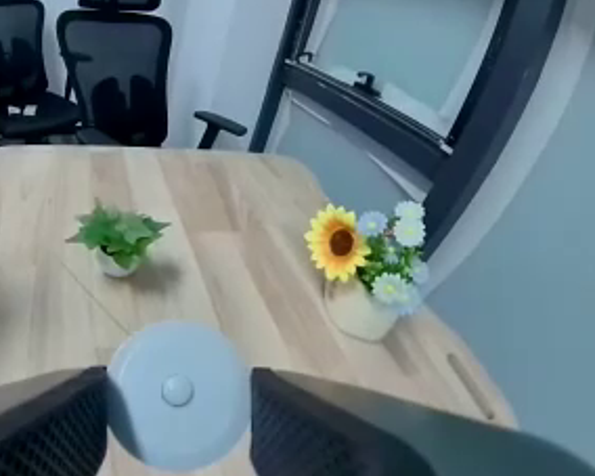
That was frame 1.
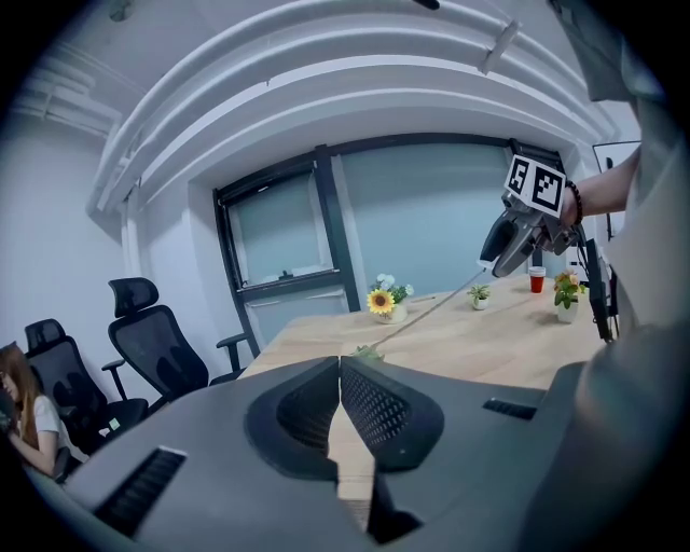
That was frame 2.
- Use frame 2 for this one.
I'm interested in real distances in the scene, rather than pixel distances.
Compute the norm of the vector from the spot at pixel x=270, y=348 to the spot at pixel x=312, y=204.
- around 925 mm
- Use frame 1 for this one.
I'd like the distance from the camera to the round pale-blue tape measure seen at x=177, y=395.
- around 93 mm
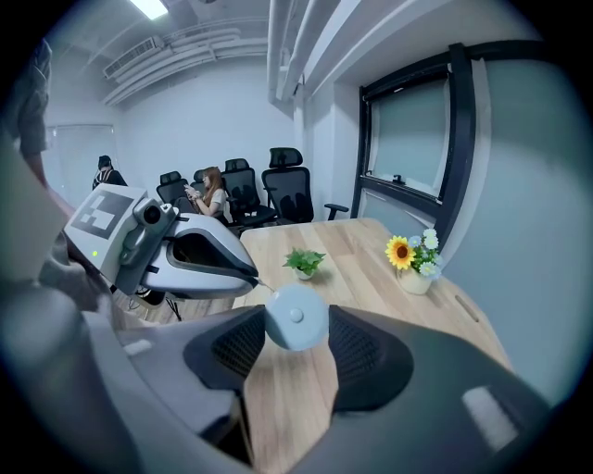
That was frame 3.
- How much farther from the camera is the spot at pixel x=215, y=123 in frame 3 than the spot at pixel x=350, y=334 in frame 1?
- 1081 mm
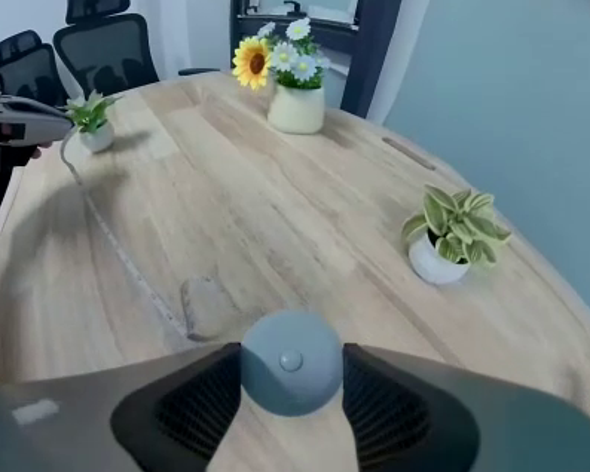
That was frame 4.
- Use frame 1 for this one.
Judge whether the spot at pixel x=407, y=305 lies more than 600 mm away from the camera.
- no
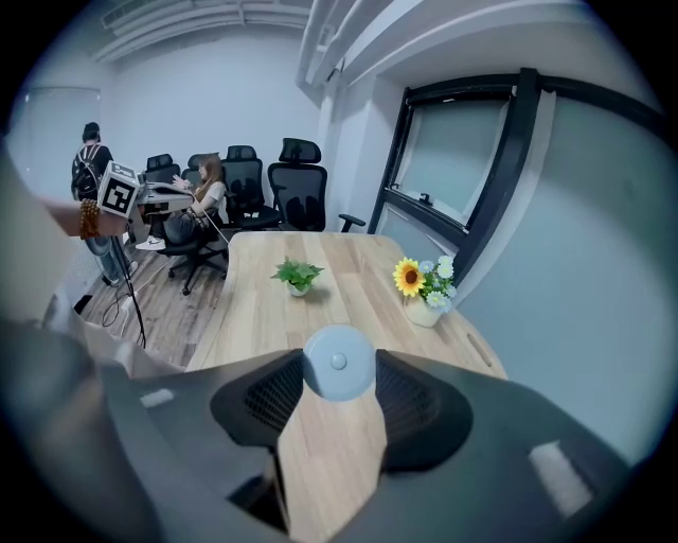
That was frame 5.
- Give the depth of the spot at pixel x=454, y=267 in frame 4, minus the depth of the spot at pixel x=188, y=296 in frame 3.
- 78 mm
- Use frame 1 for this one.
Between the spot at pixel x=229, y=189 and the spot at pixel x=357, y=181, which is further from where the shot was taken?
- the spot at pixel x=357, y=181
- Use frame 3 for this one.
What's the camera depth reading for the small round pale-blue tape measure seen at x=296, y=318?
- around 95 mm
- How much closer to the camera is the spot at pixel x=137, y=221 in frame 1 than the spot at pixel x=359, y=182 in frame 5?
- 856 mm
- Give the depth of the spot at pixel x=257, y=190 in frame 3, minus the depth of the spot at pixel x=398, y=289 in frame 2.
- 1568 mm
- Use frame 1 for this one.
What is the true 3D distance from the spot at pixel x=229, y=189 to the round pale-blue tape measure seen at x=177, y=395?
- around 579 mm
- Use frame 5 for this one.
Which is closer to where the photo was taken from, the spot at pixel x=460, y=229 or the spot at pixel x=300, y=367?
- the spot at pixel x=300, y=367
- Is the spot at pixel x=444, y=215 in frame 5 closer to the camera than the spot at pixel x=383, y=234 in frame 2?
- yes
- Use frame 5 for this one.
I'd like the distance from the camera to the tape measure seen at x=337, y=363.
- around 96 mm
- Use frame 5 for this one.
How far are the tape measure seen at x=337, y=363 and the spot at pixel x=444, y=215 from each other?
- around 996 mm
